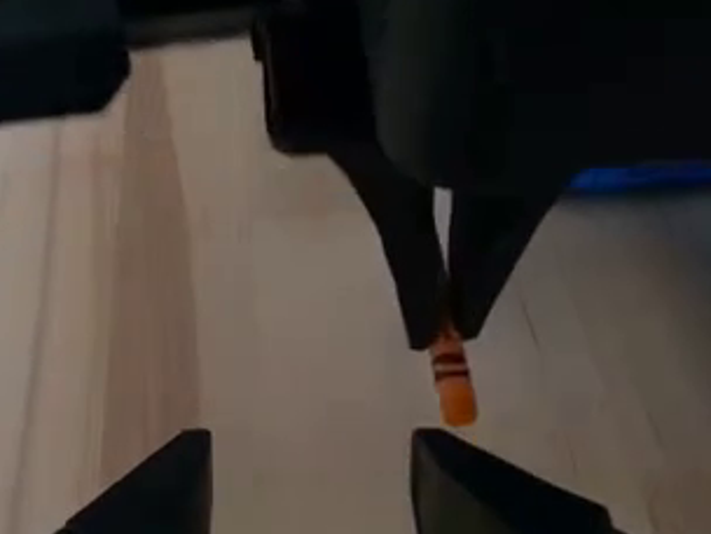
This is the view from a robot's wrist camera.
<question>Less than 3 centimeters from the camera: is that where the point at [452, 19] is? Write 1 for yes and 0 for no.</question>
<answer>0</answer>
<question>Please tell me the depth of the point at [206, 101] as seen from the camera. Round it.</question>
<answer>It's roughly 30 centimeters from the lens.</answer>
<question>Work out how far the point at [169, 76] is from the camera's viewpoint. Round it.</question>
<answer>The point at [169, 76] sits about 31 centimeters away.</answer>
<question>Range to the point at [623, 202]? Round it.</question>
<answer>26 centimeters, roughly.</answer>
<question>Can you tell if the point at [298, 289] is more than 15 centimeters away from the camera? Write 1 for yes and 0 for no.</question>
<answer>1</answer>
